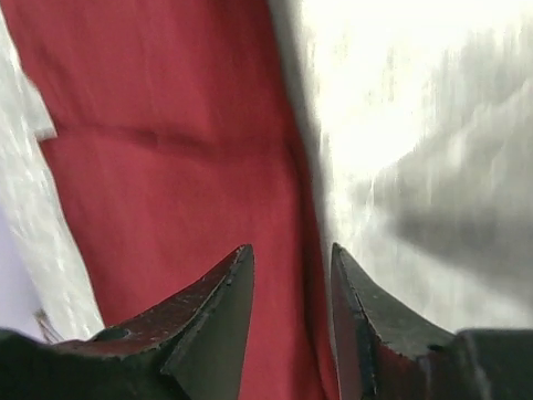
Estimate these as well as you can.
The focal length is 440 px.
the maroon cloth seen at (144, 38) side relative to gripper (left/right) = Left.
